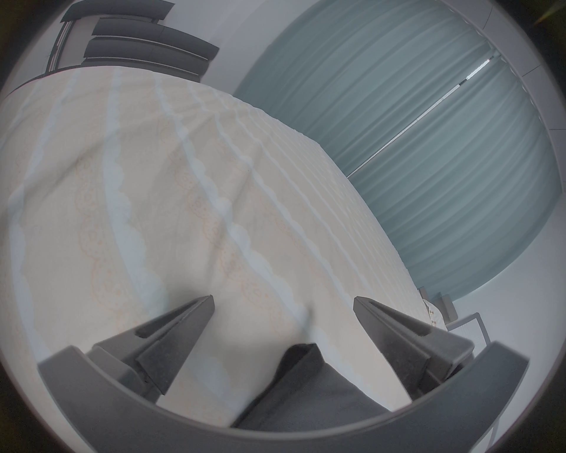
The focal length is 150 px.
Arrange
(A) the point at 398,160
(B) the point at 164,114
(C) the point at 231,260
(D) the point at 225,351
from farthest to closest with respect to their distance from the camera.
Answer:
(A) the point at 398,160 > (B) the point at 164,114 > (C) the point at 231,260 > (D) the point at 225,351

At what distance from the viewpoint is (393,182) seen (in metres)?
1.007

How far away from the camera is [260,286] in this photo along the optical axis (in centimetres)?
11.2

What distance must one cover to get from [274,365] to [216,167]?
0.602 feet

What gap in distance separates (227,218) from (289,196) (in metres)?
0.120

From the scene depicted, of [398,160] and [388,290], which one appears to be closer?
[388,290]

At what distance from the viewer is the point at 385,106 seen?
851 mm

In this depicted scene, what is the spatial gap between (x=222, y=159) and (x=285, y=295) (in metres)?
0.162

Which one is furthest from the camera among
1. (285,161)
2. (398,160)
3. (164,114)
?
(398,160)

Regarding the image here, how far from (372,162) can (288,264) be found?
1.264 metres

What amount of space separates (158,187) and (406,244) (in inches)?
60.08

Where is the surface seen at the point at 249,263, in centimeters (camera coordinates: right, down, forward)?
(-2.5, 2.9, 11.7)

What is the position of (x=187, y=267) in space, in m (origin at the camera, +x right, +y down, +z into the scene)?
(-0.058, 0.025, 0.084)

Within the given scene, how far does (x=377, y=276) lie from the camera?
31.3 centimetres

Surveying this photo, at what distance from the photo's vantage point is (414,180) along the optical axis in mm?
919

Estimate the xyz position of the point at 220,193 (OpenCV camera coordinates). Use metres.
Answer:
(-0.058, -0.031, 0.135)

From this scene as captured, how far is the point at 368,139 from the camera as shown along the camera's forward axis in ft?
3.298

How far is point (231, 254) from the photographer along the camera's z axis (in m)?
0.111

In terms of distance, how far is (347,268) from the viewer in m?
0.225

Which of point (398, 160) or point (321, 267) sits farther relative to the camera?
point (398, 160)

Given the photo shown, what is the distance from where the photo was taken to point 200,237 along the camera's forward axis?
0.100 meters

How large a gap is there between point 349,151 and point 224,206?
4.219 feet

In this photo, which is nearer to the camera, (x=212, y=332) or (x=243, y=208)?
(x=212, y=332)
